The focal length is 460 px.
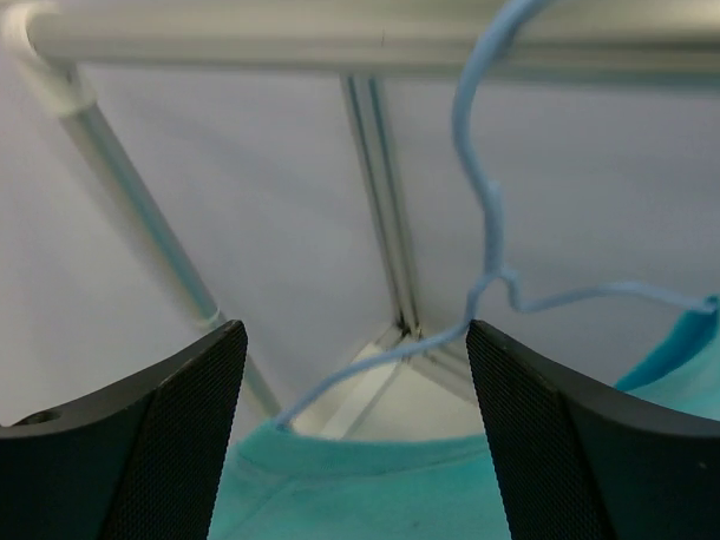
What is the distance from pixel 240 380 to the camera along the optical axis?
0.478 ft

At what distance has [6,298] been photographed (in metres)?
0.310

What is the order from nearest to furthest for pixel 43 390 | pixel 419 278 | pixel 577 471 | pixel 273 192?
pixel 577 471
pixel 43 390
pixel 273 192
pixel 419 278

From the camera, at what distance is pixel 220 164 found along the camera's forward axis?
39.8 centimetres

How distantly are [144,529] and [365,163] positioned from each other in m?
0.472

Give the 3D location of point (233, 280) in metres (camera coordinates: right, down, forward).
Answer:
(-0.124, 0.010, 0.452)

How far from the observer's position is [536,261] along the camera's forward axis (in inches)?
18.48

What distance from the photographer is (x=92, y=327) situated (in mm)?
362

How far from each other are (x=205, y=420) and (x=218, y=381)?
1.3cm

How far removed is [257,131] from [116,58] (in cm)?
25.0

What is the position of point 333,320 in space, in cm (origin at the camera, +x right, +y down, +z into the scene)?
(-3.4, 6.5, 59.8)

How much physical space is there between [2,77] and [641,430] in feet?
1.154

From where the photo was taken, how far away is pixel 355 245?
0.579m

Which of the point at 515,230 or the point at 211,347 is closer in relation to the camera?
the point at 211,347

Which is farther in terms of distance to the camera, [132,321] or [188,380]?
[132,321]

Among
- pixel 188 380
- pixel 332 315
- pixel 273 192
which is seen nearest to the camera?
pixel 188 380

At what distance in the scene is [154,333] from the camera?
0.406 m

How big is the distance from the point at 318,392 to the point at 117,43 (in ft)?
1.624

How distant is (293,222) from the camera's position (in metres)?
0.486

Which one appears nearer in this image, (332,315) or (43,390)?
(43,390)

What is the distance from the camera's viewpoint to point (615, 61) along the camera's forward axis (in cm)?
8.1

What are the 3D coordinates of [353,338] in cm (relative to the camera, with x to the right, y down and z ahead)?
(-0.9, 9.7, 64.9)

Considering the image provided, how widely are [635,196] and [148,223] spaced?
350mm
